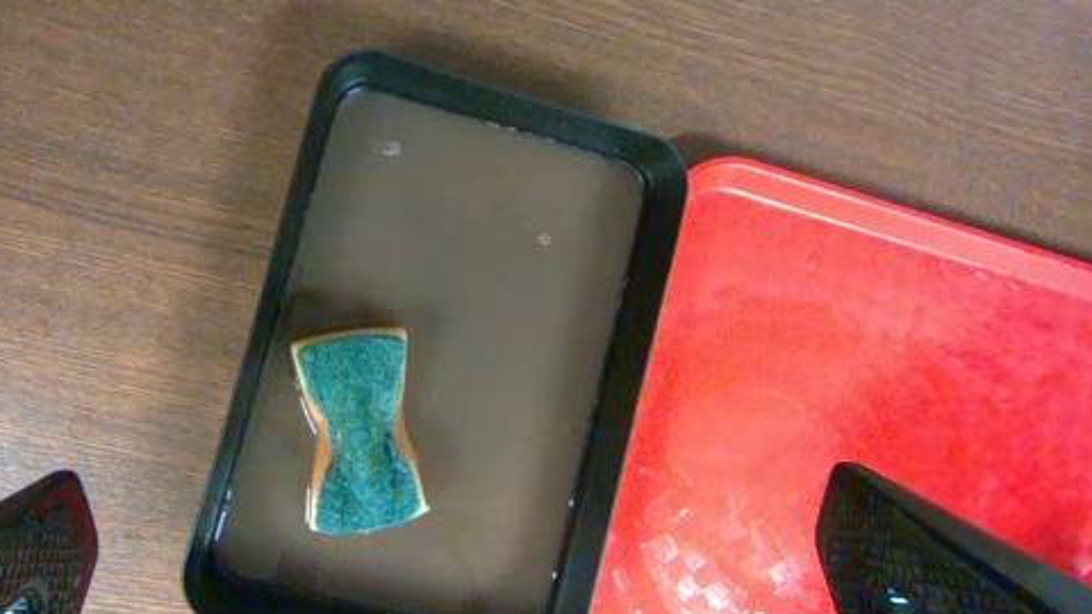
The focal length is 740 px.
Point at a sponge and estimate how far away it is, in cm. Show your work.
Pixel: (358, 433)
Endpoints: (347, 330), (369, 534)
Size in pixels = √((369 − 347)² + (534 − 330)²) = 205 px
Real size ≈ 9.6 cm
Distance = focal length × real size / size in pixels = 740 × 9.6 / 205 = 34.7 cm
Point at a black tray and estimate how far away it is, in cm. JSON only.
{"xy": [460, 246], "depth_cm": 38.7}
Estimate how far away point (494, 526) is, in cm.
38.0
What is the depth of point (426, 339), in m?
0.380
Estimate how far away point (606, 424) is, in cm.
38.1
